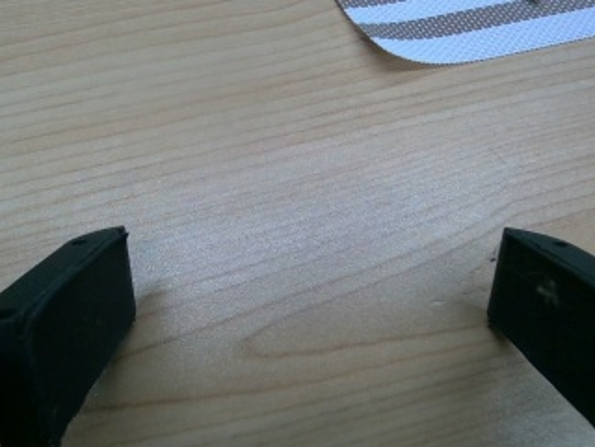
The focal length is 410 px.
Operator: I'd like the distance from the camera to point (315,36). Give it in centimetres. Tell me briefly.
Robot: From the viewpoint of this photo, point (315,36) is 14.6 centimetres away.
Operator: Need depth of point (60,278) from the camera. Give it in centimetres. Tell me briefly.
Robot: Point (60,278) lies at roughly 6.4 centimetres from the camera.
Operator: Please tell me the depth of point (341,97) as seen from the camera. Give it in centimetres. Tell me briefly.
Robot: Point (341,97) sits 13.3 centimetres from the camera.
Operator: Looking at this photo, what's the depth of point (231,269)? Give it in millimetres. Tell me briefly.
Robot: Along the camera's viewing axis, point (231,269) is 105 millimetres out.
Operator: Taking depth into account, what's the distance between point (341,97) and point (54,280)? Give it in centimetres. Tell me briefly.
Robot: Measured in 3D, the distance from point (341,97) to point (54,280) is 10.2 centimetres.
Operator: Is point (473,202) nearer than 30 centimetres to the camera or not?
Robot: Yes.
